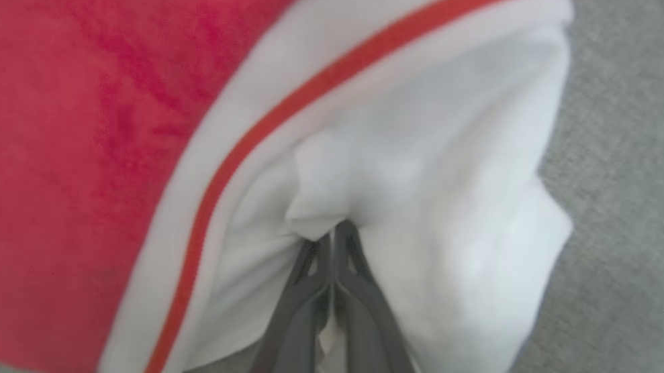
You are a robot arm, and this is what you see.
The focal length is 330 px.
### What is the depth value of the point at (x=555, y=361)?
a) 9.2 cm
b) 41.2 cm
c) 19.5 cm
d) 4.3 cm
a)

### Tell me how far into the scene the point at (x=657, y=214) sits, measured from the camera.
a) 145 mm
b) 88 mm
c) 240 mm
b)

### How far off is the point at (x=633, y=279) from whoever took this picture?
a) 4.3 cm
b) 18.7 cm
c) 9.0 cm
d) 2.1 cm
c)

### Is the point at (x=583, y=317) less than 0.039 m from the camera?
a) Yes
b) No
b)

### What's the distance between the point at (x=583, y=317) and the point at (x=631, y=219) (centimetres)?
2.9 cm.

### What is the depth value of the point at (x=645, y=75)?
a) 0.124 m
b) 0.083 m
b)

